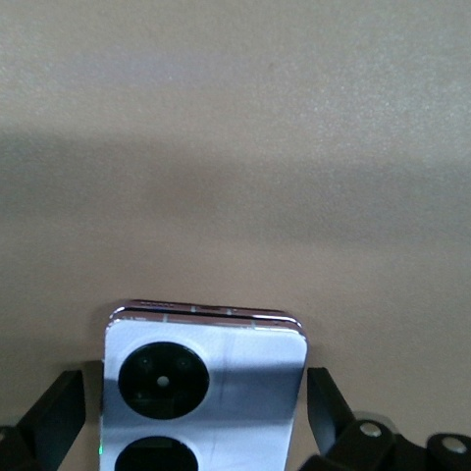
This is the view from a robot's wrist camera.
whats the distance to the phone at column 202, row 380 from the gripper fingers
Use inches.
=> 1.3
